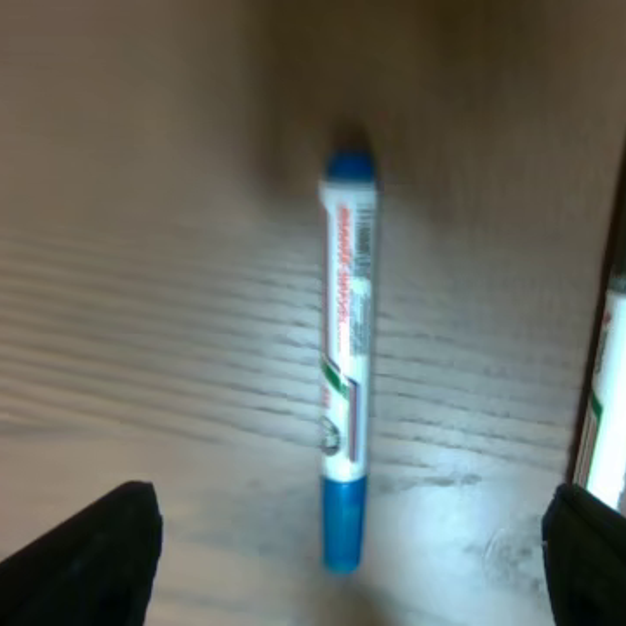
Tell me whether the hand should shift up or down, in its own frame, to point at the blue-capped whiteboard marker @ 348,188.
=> up
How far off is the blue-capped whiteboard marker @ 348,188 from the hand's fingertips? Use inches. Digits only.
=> 3.4
